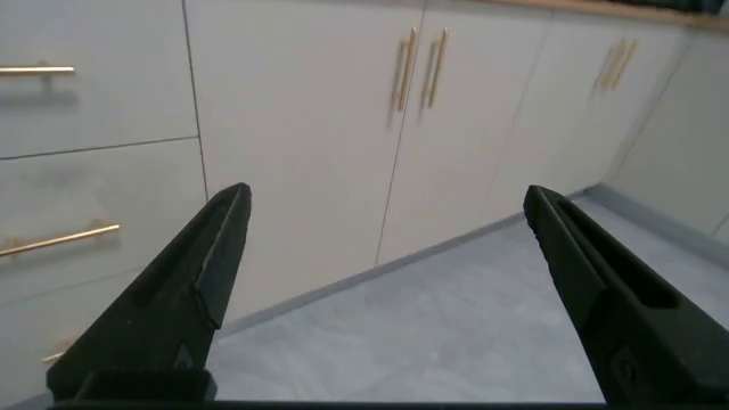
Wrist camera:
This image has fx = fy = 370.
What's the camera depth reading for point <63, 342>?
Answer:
624 millimetres.
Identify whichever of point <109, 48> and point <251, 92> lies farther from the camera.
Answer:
Farther: point <251, 92>
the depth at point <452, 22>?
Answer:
I'd say 721 millimetres.
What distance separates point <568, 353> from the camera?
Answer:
The depth is 968 millimetres.
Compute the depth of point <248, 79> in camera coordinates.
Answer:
Roughly 566 millimetres.
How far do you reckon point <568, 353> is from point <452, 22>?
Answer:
Roughly 869 millimetres in a straight line.
